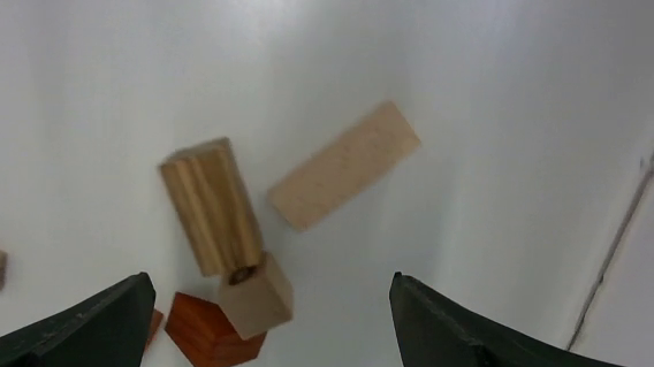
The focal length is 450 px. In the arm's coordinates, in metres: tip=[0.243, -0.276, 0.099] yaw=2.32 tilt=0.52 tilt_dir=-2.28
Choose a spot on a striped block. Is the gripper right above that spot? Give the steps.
Striped block: pixel (206, 190)
Going straight down, the gripper lands at: (286, 210)
Offset right in the picture ≈ -0.035 m
Offset up in the picture ≈ 0.016 m
Picture right, in the arm's axes = (cos(yaw), sin(yaw)) = (cos(2.32), sin(2.32)) = (-0.681, 0.732)
Picture up, in the arm's axes = (-sin(yaw), cos(yaw)) = (-0.732, -0.681)
Move = offset right × picture right + offset up × picture up = -0.035 × (-0.681, 0.732) + 0.016 × (-0.732, -0.681) = (0.012, -0.037) m
Goal = tip + move = (0.243, -0.276) + (0.012, -0.037) = (0.255, -0.313) m
Length of the move = √(0.012² + (-0.037)²) = 0.039 m
Lined up (within 0.02 m)? 0.039 ≥ 0.02, so no
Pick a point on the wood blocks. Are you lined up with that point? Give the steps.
Wood blocks: pixel (219, 243)
Going straight down, the gripper lands at: (286, 210)
Offset right in the picture ≈ -0.031 m
Offset up in the picture ≈ -0.011 m
Picture right, in the arm's axes = (cos(yaw), sin(yaw)) = (cos(2.32), sin(2.32)) = (-0.681, 0.732)
Picture up, in the arm's axes = (-sin(yaw), cos(yaw)) = (-0.732, -0.681)
Move = offset right × picture right + offset up × picture up = -0.031 × (-0.681, 0.732) + (-0.011) × (-0.732, -0.681) = (0.029, -0.015) m
Goal = tip + move = (0.243, -0.276) + (0.029, -0.015) = (0.272, -0.291) m
Length of the move = √(0.029² + (-0.015)²) = 0.033 m
Lined up (within 0.02 m)? 0.033 ≥ 0.02, so no
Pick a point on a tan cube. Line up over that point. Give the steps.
Tan cube: pixel (257, 295)
Going straight down, the gripper lands at: (286, 210)
Offset right in the picture ≈ -0.013 m
Offset up in the picture ≈ -0.039 m
Picture right, in the arm's axes = (cos(yaw), sin(yaw)) = (cos(2.32), sin(2.32)) = (-0.681, 0.732)
Picture up, in the arm's axes = (-sin(yaw), cos(yaw)) = (-0.732, -0.681)
Move = offset right × picture right + offset up × picture up = -0.013 × (-0.681, 0.732) + (-0.039) × (-0.732, -0.681) = (0.037, 0.017) m
Goal = tip + move = (0.243, -0.276) + (0.037, 0.017) = (0.280, -0.259) m
Length of the move = √(0.037² + 0.017²) = 0.041 m
Lined up to begin with (within 0.02 m)? 0.041 ≥ 0.02, so no
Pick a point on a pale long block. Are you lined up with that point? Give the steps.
Pale long block: pixel (343, 163)
Going straight down, the gripper lands at: (286, 210)
Offset right in the picture ≈ 0.028 m
Offset up in the picture ≈ 0.023 m
Picture right, in the arm's axes = (cos(yaw), sin(yaw)) = (cos(2.32), sin(2.32)) = (-0.681, 0.732)
Picture up, in the arm's axes = (-sin(yaw), cos(yaw)) = (-0.732, -0.681)
Move = offset right × picture right + offset up × picture up = 0.028 × (-0.681, 0.732) + 0.023 × (-0.732, -0.681) = (-0.036, 0.005) m
Goal = tip + move = (0.243, -0.276) + (-0.036, 0.005) = (0.207, -0.271) m
Length of the move = √((-0.036)² + 0.005²) = 0.036 m
Lined up (within 0.02 m)? 0.036 ≥ 0.02, so no
